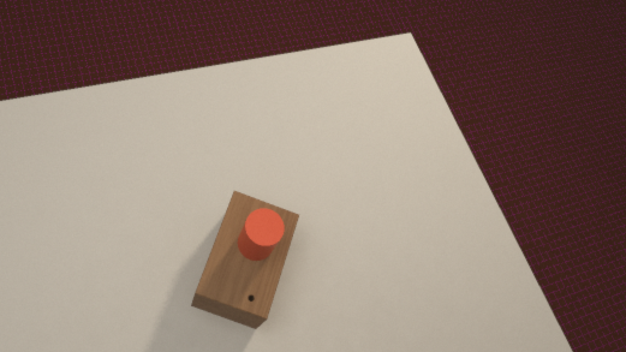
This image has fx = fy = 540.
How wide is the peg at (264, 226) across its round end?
2.4 centimeters.
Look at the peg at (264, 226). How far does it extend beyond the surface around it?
3.3 centimeters.
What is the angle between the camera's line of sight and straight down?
29 deg.
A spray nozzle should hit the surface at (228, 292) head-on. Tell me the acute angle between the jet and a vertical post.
0 deg.
